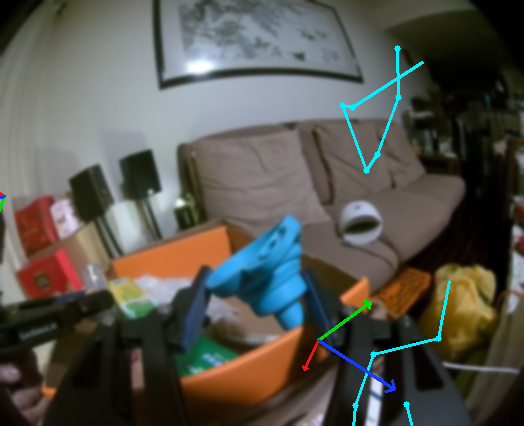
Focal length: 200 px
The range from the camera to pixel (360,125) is 111.2 centimetres.
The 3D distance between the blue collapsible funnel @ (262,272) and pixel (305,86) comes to 151.1 centimetres.
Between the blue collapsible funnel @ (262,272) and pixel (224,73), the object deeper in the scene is pixel (224,73).
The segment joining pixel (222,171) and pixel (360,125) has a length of 96.5 centimetres.
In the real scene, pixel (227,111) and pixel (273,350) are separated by 122.1 centimetres, point to point.
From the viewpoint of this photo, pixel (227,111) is 107.0 centimetres away.
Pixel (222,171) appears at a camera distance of 84.6 centimetres.
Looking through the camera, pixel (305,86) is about 119.7 centimetres away.
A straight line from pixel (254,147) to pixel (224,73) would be 59.2 centimetres long.
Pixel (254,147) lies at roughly 91.5 centimetres from the camera.
